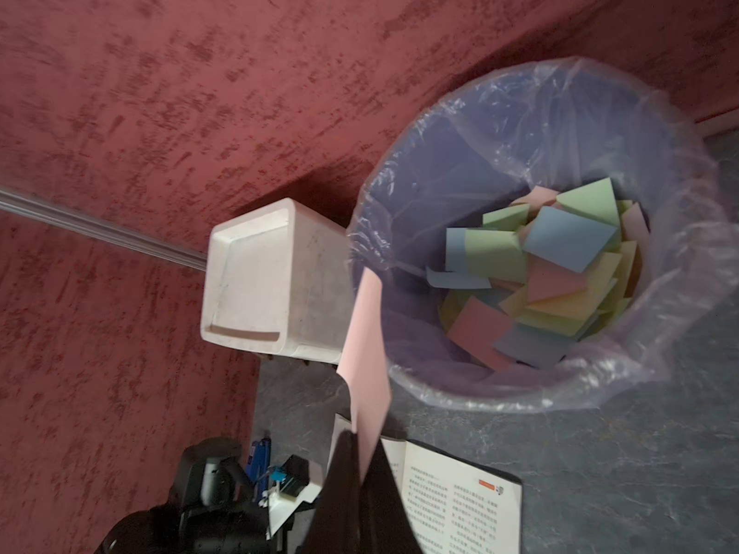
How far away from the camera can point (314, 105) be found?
1.266ft

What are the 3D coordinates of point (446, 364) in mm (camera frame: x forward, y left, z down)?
(276, -67, 71)

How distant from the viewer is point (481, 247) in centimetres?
36.9

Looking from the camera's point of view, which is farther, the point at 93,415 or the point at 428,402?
the point at 93,415

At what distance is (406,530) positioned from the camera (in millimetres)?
64

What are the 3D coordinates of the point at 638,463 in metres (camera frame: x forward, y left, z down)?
(0.351, -0.288, 0.187)

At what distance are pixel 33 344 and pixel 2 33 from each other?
0.52 meters

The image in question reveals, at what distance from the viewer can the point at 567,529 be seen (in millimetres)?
372

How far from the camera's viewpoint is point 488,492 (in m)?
0.42

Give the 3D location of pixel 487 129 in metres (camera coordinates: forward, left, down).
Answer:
(0.296, -0.110, -0.130)

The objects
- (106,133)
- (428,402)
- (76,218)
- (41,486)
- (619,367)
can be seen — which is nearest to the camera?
(619,367)

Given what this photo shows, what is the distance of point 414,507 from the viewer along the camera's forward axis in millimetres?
479

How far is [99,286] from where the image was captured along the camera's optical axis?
0.67m

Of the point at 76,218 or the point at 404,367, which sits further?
the point at 76,218

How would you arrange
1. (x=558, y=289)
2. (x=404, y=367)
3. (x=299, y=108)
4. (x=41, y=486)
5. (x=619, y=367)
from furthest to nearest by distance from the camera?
1. (x=41, y=486)
2. (x=299, y=108)
3. (x=558, y=289)
4. (x=404, y=367)
5. (x=619, y=367)

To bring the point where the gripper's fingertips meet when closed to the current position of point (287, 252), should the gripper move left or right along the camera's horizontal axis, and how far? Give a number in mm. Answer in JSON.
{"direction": "left", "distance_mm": 107}

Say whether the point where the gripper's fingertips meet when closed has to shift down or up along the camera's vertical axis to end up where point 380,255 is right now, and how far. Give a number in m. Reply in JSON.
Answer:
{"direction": "up", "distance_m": 0.071}

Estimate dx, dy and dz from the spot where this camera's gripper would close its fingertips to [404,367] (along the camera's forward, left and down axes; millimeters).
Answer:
(149, -31, 16)

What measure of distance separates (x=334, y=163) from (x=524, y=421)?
0.44 meters

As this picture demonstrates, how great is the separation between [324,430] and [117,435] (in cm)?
44.8

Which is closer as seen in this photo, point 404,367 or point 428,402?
point 428,402

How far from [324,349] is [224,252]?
0.990 feet

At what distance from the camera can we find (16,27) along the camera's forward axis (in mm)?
297

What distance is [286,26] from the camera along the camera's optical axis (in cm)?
30.0

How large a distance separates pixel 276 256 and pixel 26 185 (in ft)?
1.73

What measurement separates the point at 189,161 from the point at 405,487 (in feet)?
1.96

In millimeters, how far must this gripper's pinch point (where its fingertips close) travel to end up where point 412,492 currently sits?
475
